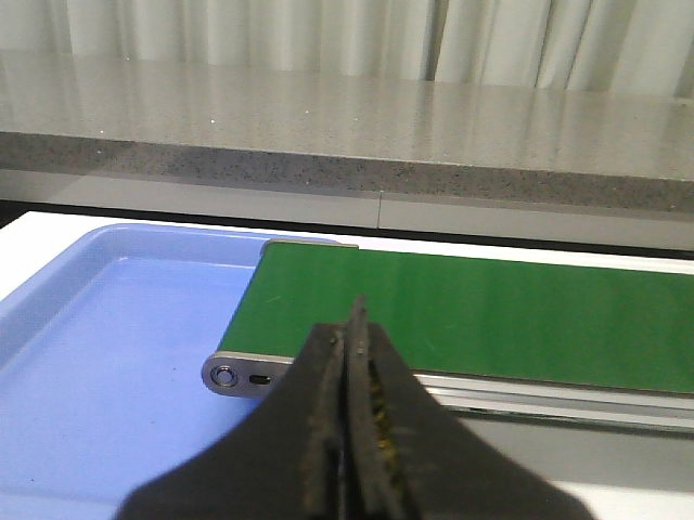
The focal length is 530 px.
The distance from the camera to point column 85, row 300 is 46 cm.
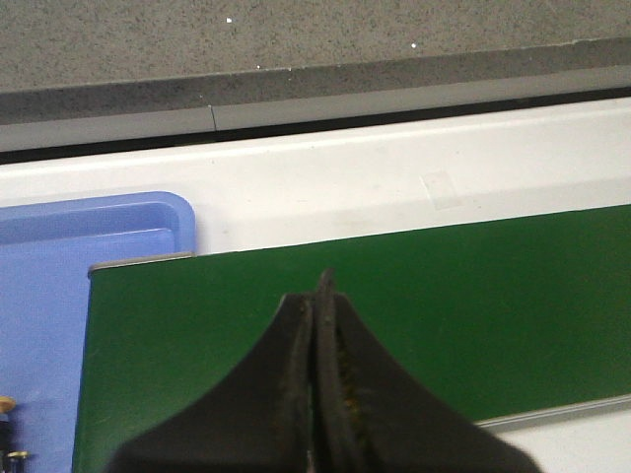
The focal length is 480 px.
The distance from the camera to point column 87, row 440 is 30 cm.
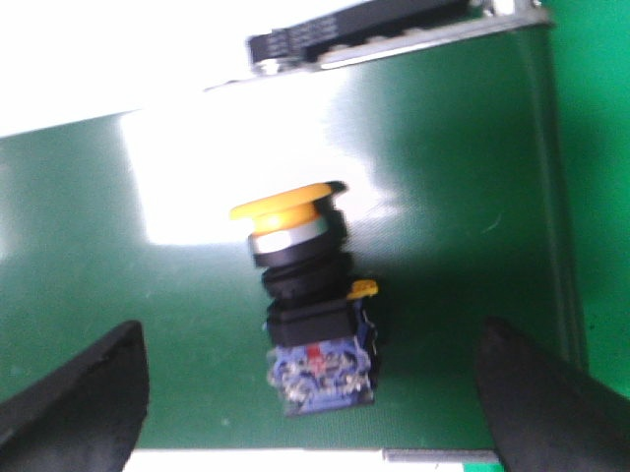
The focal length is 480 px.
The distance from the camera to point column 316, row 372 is 17 cm.
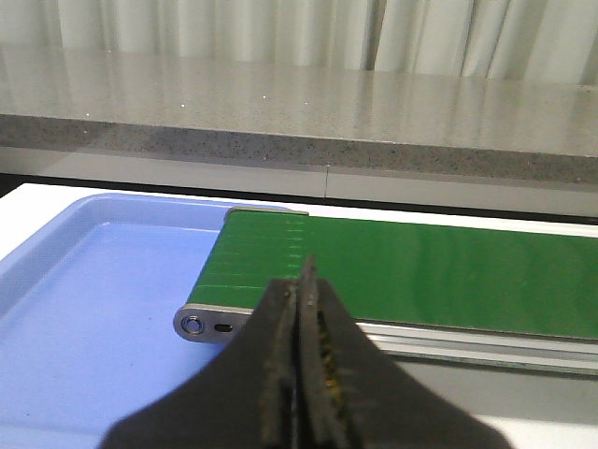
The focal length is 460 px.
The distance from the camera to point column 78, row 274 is 44 cm.
